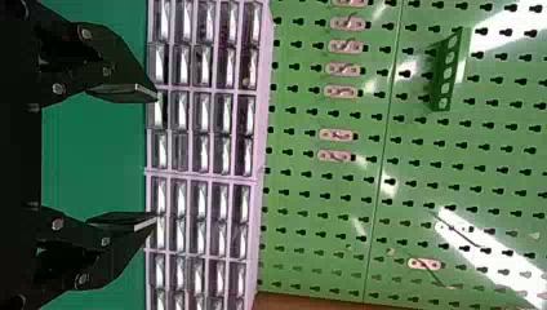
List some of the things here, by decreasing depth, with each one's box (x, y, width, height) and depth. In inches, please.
1. green metal pegboard: [261, 0, 286, 310]; 30.3 in
2. green tool holder: [421, 28, 50, 83]; 26.6 in

